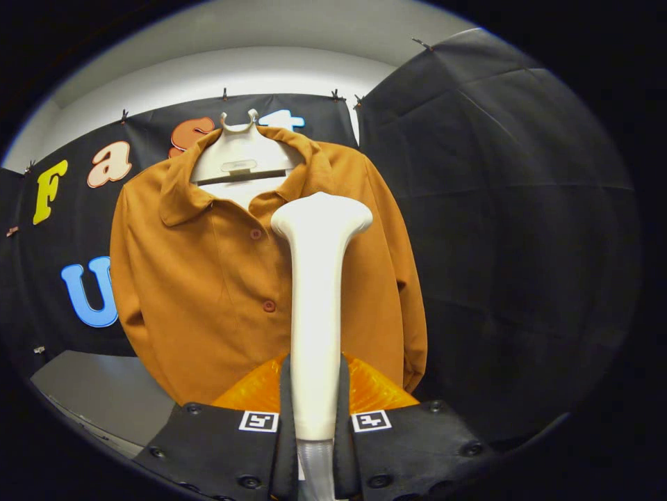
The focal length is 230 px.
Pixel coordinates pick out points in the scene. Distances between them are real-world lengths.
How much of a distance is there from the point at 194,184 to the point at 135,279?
0.172 meters

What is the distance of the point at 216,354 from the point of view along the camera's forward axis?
0.762 ft

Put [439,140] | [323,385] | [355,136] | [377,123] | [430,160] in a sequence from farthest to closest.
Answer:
1. [355,136]
2. [377,123]
3. [430,160]
4. [439,140]
5. [323,385]

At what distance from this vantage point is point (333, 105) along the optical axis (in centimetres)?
102.2

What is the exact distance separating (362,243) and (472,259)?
45.6cm

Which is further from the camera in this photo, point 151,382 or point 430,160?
point 430,160

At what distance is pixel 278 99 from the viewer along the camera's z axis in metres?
0.880

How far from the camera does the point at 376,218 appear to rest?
1.051 ft

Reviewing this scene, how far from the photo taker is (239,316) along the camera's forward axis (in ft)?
0.817

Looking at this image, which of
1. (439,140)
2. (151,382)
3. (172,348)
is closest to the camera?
(172,348)

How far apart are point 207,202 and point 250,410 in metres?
0.255

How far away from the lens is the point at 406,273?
33.1 centimetres

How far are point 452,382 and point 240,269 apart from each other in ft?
2.657

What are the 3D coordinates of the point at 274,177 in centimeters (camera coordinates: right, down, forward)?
(-8.1, -12.0, 30.1)

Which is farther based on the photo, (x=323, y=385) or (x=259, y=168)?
(x=259, y=168)

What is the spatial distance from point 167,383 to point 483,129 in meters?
0.928

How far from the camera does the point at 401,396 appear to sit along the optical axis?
3.08 inches

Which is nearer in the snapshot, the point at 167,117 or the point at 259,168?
the point at 259,168

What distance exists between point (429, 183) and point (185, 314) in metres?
0.788

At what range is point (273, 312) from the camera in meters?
0.261

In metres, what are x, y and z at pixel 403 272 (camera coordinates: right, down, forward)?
(0.106, 0.037, 0.331)

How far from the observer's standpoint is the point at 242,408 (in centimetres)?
6.6

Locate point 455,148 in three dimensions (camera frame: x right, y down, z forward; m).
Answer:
(0.383, -0.363, 0.565)
